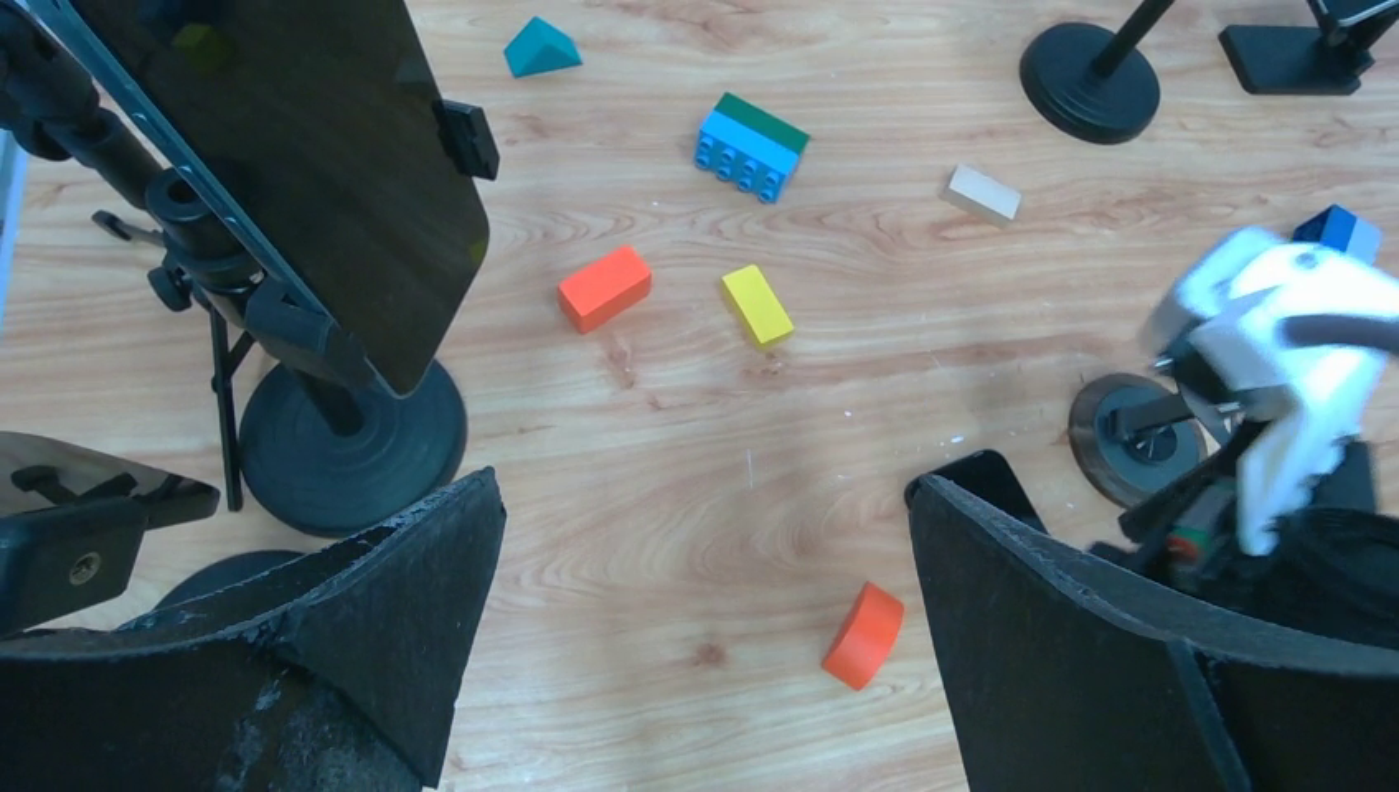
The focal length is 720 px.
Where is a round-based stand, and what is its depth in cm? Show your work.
Pixel: (332, 482)
Edge pixels: (241, 452), (464, 448)
Apparent size = √((464 − 241)² + (452 − 448)²) = 223 px
Real size ≈ 10.8 cm
Distance = focal length × real size / apparent size = 720 × 10.8 / 223 = 34.9 cm
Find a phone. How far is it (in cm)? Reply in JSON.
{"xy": [279, 94], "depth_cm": 14.3}
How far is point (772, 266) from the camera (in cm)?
46.1
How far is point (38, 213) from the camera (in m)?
0.398
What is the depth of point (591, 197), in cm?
45.9
